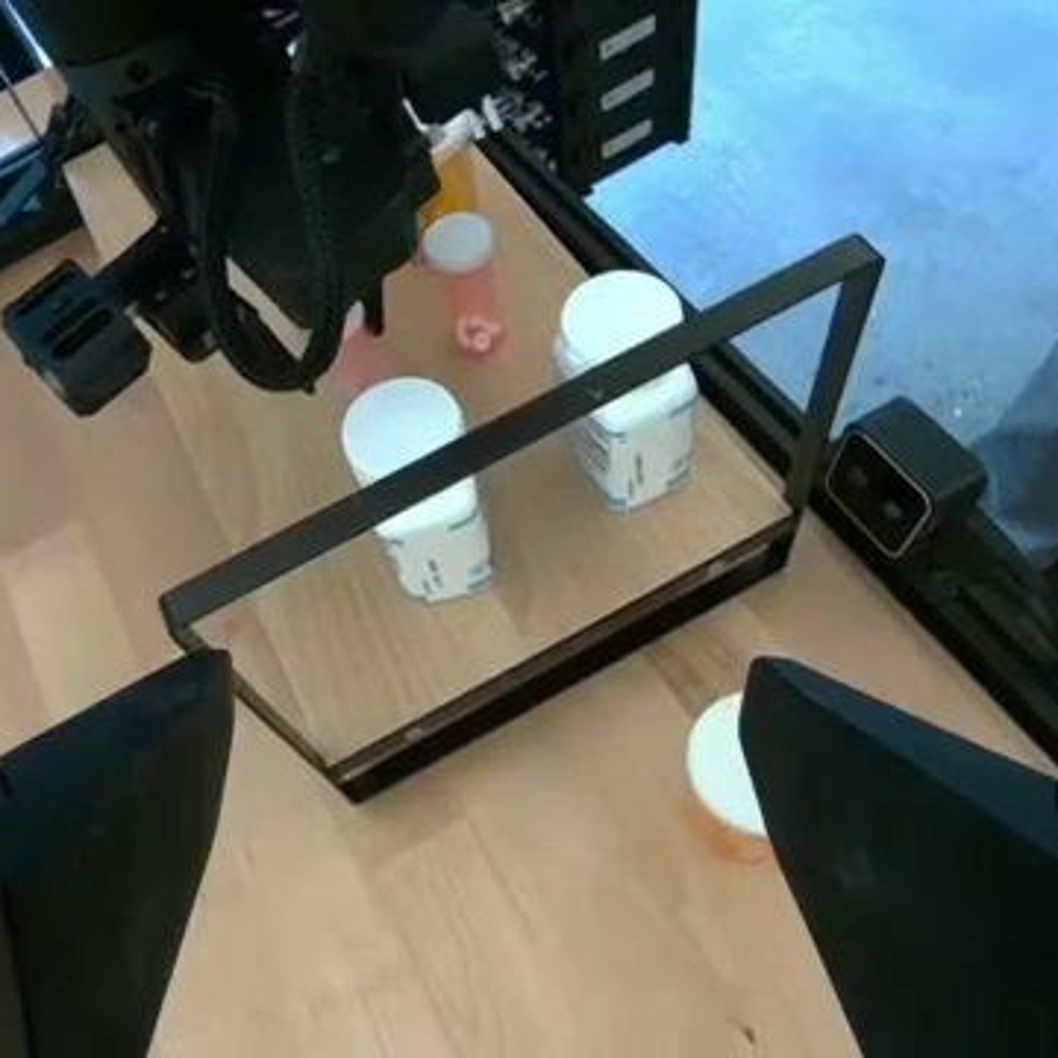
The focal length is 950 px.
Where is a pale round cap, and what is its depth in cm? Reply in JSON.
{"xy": [712, 759], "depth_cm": 29.9}
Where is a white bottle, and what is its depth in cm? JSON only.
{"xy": [636, 436], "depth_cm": 32.4}
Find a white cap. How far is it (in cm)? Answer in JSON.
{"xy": [459, 239], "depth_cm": 37.0}
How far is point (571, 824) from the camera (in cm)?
36.1
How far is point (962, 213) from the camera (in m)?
1.444
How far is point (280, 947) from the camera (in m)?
0.361
